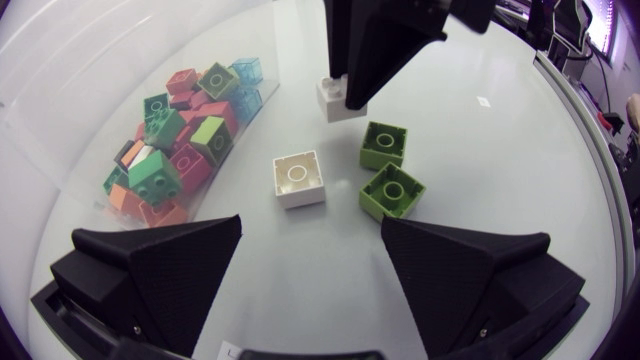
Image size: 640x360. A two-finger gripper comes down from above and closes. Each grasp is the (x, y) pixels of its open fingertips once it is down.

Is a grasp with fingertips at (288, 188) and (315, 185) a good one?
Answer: No

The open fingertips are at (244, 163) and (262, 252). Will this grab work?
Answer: No

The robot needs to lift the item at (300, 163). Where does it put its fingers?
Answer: [[266, 194], [337, 179]]

